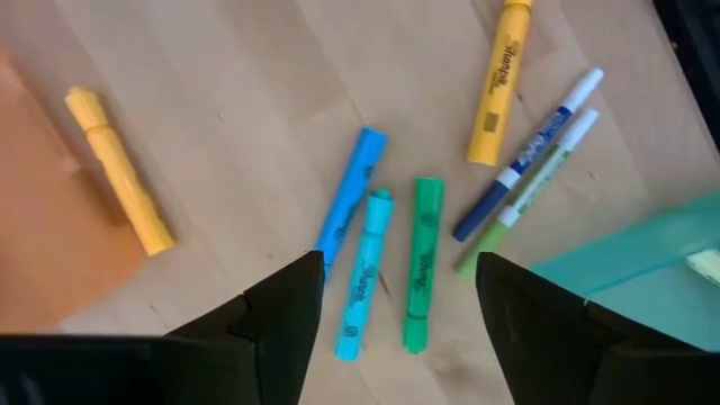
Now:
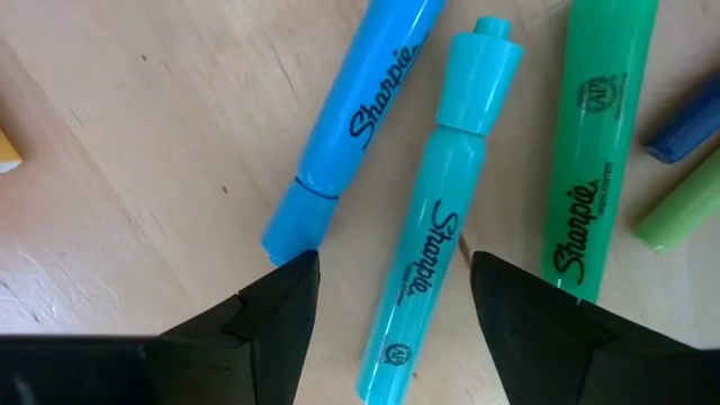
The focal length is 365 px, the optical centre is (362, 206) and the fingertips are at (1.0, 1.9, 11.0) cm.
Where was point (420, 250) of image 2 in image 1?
[358, 281]
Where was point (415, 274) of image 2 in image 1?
[356, 293]
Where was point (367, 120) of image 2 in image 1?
[340, 232]
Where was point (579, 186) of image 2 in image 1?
[423, 254]
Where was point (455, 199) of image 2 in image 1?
[371, 259]
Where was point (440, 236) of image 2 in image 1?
[366, 275]
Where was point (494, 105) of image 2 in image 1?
[385, 223]
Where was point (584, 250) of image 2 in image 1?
[425, 280]
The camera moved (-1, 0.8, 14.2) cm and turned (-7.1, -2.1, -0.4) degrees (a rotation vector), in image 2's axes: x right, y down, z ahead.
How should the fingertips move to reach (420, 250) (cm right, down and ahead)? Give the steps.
Match in image 1: (358, 281)
Lens distortion: small
Without the rotation = (358, 281) rotated by (7.1, 2.1, 0.4) degrees = (371, 235)
Disparity in x = 371 - 420 = -49 px
Pixels from centre = 371 - 362 = 9 px
Depth = (focal length * move right - pixels from centre * move ahead) / disparity = (365 * (-1) - 9 * 14.2) / (-49) = (-365 - 127.8) / (-49) = -492.8 / (-49) = 10.1 cm
Right of the camera = (x - centre x) * depth / focal length = (420 - 362) * 10.1 / 365 = 1.6 cm
Down from the camera = (y - centre y) * depth / focal length = (250 - 206) * 10.1 / 365 = 1.2 cm
From the fingertips = (right, down, depth) - fingertips = (1.6, 1.2, 10.1) - (1.0, 1.9, 11.0) = (0.6, -0.7, -0.9) cm
Between the fingers? yes
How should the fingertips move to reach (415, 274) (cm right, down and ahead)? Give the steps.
Match in image 1: (356, 293)
Lens distortion: small
Without the rotation = (356, 293) rotated by (7.1, 2.1, 0.4) degrees = (369, 246)
Disparity in x = 369 - 415 = -46 px
Pixels from centre = 369 - 362 = 7 px
Depth = (focal length * move right - pixels from centre * move ahead) / disparity = (365 * (-1) - 7 * 14.2) / (-46) = (-365 - 99.4) / (-46) = -464.4 / (-46) = 10.1 cm
Right of the camera = (x - centre x) * depth / focal length = (415 - 362) * 10.1 / 365 = 1.5 cm
Down from the camera = (y - centre y) * depth / focal length = (274 - 206) * 10.1 / 365 = 1.9 cm
From the fingertips = (right, down, depth) - fingertips = (1.5, 1.9, 10.1) - (1.0, 1.9, 11.0) = (0.5, 0.0, -0.9) cm
Between the fingers? yes
